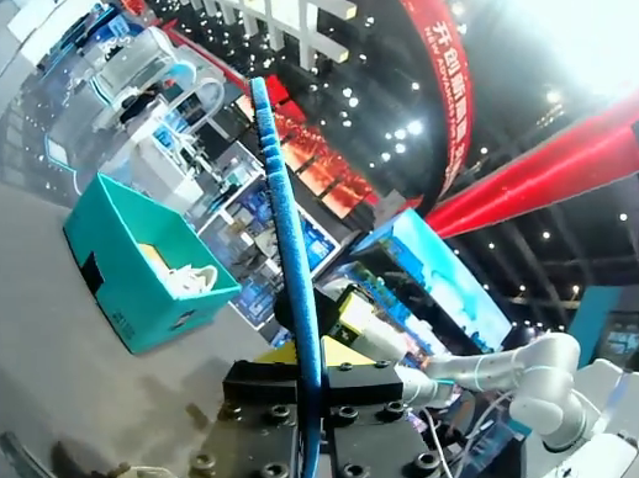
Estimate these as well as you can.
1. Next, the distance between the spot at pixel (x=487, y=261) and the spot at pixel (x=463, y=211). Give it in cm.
About 216.3 cm apart.
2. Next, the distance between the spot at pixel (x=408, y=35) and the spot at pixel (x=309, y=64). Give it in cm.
About 272.4 cm apart.
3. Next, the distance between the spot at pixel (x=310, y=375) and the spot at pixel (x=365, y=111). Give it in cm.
About 649.2 cm apart.
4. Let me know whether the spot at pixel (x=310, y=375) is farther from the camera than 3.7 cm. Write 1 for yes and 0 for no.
1
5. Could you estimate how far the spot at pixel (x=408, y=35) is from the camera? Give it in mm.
It's 3452 mm away.
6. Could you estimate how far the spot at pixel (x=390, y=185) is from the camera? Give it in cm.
Its depth is about 674.8 cm.
